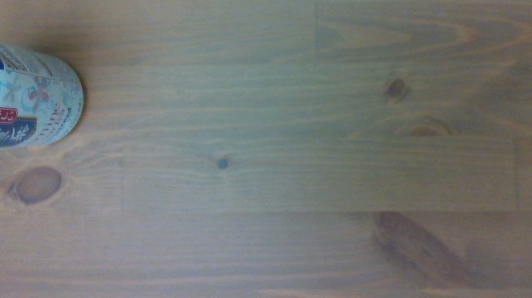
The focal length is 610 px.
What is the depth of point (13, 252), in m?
0.377
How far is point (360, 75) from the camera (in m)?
0.373
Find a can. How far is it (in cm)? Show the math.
Location: (16, 110)
Opposite edges: (24, 48), (24, 146)
Apparent size = 146 − 48 = 98 px
Actual size ≈ 5.2 cm
Depth = focal length × actual size / apparent size = 610 × 5.2 / 98 = 32.4 cm
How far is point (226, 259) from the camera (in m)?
0.371
